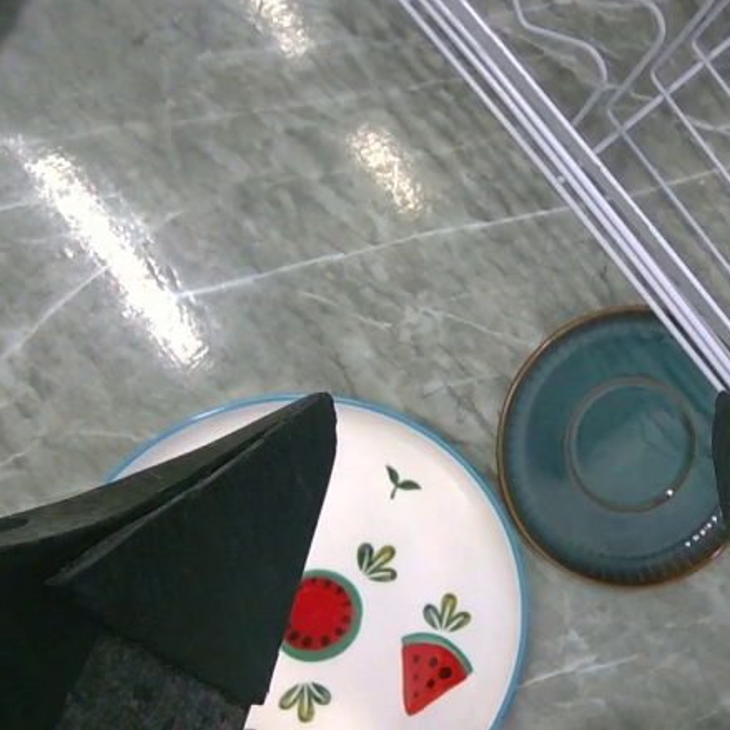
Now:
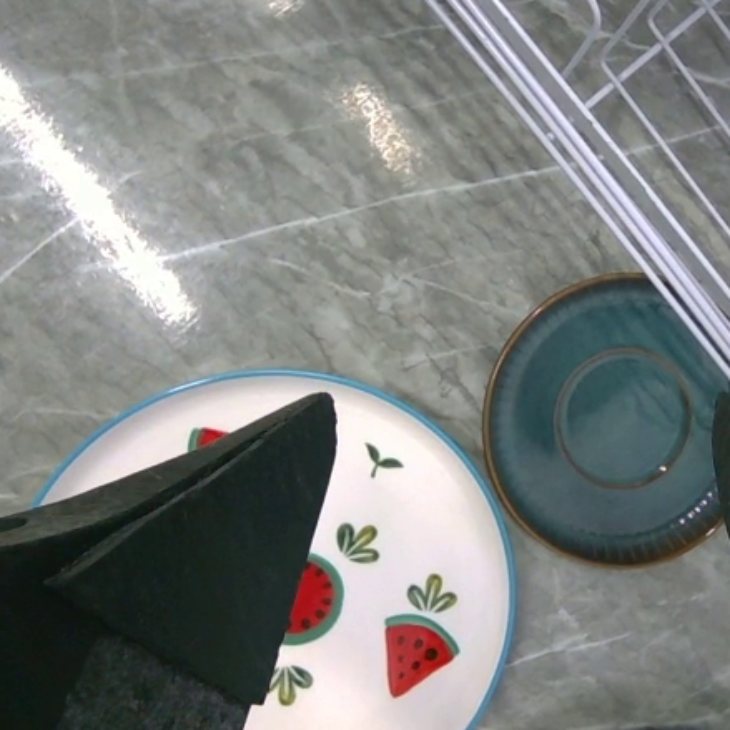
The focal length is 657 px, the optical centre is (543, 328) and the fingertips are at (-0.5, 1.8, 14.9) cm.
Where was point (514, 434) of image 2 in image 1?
[526, 459]
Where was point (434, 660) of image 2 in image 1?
[448, 679]
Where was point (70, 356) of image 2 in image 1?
[113, 381]
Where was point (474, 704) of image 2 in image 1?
[486, 724]
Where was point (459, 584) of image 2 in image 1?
[473, 604]
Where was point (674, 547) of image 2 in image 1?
[680, 569]
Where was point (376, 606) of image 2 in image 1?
[394, 624]
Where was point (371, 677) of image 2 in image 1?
[387, 695]
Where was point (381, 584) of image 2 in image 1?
[399, 603]
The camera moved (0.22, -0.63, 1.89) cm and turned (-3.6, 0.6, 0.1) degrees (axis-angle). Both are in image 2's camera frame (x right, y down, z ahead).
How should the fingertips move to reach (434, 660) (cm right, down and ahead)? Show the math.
Same point in image 1: (448, 679)
Lens distortion: small
Corrected for the turn = (448, 679) rotated by (3.6, -0.6, -0.1) degrees = (445, 628)
Shift in y = 628 − 660 = -32 px
Pixels from centre = 628 − 328 = 300 px
Depth = (focal length × move down − pixels from centre × move ahead) ÷ shift = (657 × (-0.63) − 300 × 1.89) ÷ (-32) = (-413.91 − 567) ÷ (-32) = -980.91 ÷ (-32) = 30.7 cm
Right of the camera ≈ -5.1 cm
Down from the camera ≈ 15.7 cm
Offset = (right, down, depth) − fingertips = (-5.1, 15.7, 30.7) − (-0.5, 1.8, 14.9) = (-4.6, 13.9, 15.8) cm
Between the fingers? no
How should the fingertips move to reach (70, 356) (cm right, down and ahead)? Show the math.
Same point in image 1: (113, 381)
Lens distortion: small
Corrected for the turn = (113, 381) rotated by (3.6, -0.6, -0.1) degrees = (105, 341)
Shift in x = 105 − 70 = 35 px
Pixels from centre = 105 − 543 = -438 px
Depth = (focal length × move right − pixels from centre × move ahead) ÷ shift = (657 × 0.22 − (-438) × 1.89) ÷ 35 = (144.54 − (-827.82)) ÷ 35 = 972.36 ÷ 35 = 27.8 cm
Right of the camera ≈ -20.3 cm
Down from the camera ≈ 1.2 cm
Offset = (right, down, depth) − fingertips = (-20.3, 1.2, 27.8) − (-0.5, 1.8, 14.9) = (-19.8, -0.6, 12.9) cm
Between the fingers? no
